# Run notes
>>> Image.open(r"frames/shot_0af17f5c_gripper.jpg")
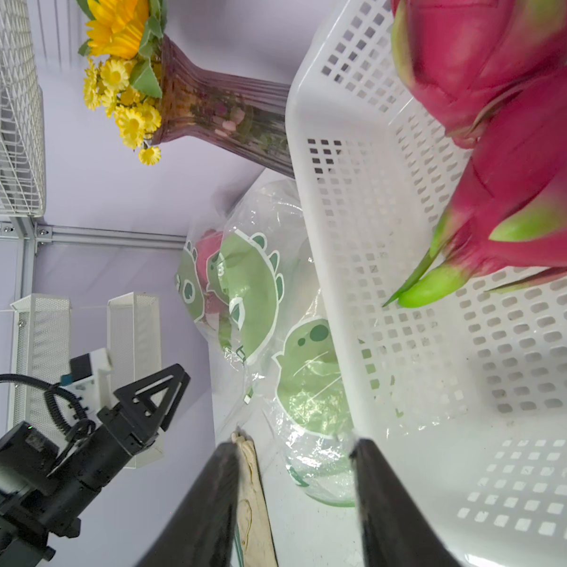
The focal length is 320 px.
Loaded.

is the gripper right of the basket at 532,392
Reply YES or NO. NO
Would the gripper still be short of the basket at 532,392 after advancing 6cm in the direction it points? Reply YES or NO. YES
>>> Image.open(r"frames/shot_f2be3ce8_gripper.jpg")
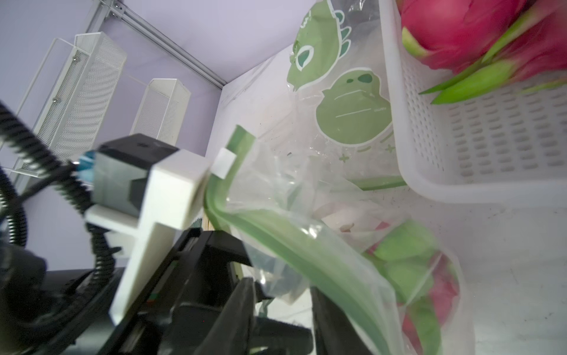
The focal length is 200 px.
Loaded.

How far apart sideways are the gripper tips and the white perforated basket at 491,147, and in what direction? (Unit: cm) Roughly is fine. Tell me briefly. That's 24cm right.
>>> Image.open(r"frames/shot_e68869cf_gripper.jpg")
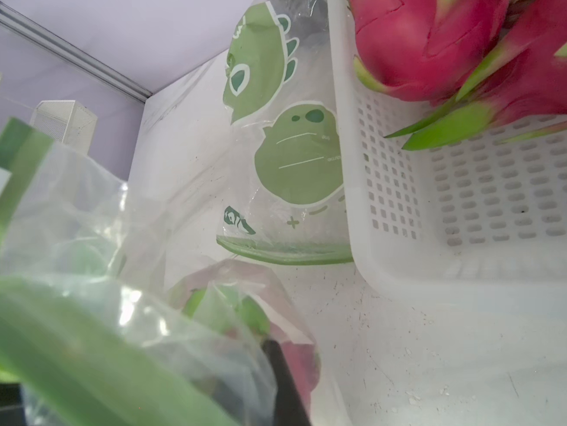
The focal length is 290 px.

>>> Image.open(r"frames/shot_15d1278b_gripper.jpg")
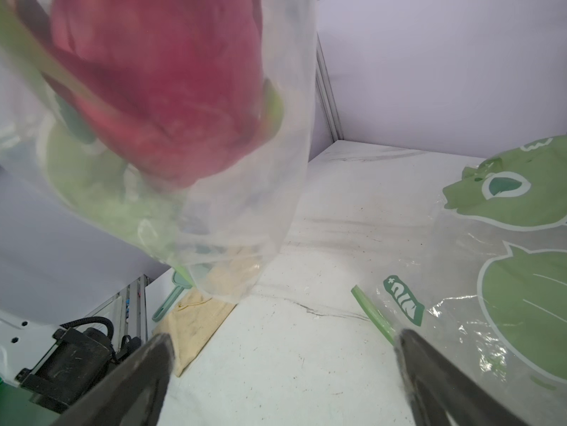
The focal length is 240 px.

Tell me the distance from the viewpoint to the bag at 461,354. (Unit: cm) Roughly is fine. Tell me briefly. The camera is 21cm from the bag at 461,354.
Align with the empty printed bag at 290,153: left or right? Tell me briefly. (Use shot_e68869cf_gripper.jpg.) The empty printed bag at 290,153? right.
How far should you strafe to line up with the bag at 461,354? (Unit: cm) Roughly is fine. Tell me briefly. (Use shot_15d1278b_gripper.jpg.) 16cm right or so.
